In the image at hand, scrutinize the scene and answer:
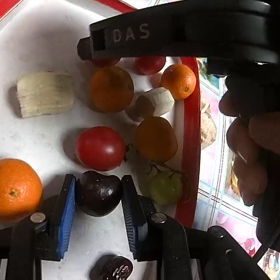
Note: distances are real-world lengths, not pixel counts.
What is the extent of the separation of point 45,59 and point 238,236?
276 millimetres

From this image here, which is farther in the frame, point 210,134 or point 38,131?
point 210,134

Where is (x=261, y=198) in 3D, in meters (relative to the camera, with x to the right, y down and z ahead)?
(0.069, 0.032, 0.092)

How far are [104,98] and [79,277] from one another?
121 mm

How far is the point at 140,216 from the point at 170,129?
0.075 meters

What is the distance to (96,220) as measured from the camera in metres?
0.120

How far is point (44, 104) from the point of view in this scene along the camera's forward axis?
0.107m

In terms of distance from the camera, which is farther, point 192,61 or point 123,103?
point 192,61

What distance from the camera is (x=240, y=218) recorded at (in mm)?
208

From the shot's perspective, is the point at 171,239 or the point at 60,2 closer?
the point at 171,239

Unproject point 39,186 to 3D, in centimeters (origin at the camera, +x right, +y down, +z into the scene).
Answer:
(-5.0, 2.4, 8.9)

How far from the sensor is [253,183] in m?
0.088

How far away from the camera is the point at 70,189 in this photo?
0.320 ft

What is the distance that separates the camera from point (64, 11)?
16.3cm

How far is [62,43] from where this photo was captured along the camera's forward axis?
0.150 metres

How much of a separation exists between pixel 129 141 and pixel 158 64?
78 millimetres

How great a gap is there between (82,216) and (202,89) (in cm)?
20.8

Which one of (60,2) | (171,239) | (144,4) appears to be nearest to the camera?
(171,239)

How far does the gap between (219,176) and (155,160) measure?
108mm

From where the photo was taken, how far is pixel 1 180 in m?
0.074

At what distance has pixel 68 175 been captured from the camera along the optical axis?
0.112m

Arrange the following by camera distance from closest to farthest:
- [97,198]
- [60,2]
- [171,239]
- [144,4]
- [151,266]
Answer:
1. [171,239]
2. [97,198]
3. [151,266]
4. [60,2]
5. [144,4]

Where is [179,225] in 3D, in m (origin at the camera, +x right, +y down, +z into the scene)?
(0.018, 0.036, 0.077)
